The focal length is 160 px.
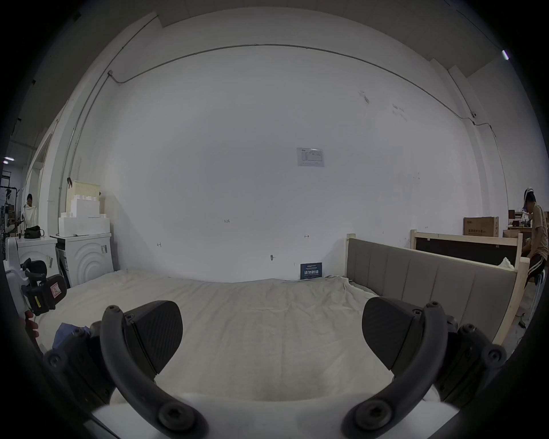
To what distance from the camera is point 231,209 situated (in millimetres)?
1207

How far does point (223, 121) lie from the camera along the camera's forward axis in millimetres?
1209

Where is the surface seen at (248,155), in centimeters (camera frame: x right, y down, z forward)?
(-20.6, -51.2, 121.8)

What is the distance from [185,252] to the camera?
3.882 feet

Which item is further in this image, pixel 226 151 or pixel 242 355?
pixel 226 151

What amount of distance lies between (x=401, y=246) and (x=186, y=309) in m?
1.816

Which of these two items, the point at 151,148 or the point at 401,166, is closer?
the point at 151,148

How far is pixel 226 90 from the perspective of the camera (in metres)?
1.213

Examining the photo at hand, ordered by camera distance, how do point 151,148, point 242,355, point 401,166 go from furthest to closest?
point 401,166, point 151,148, point 242,355

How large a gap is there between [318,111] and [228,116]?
0.824m

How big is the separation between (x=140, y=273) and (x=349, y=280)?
171.5 centimetres

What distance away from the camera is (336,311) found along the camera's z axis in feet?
2.174

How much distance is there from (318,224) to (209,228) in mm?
850

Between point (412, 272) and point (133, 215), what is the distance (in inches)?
80.01

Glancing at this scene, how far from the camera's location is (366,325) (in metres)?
0.076

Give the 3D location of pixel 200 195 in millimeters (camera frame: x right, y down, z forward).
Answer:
(-595, -196, 1196)

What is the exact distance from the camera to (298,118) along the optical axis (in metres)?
1.241

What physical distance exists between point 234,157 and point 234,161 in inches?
1.58

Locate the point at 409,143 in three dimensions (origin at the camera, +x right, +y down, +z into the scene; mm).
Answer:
(1534, -874, 1292)

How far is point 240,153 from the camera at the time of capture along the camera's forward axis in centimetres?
121.5

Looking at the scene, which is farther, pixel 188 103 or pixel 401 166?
pixel 401 166

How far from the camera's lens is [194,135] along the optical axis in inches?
47.07

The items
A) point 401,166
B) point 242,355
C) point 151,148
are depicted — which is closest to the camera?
point 242,355
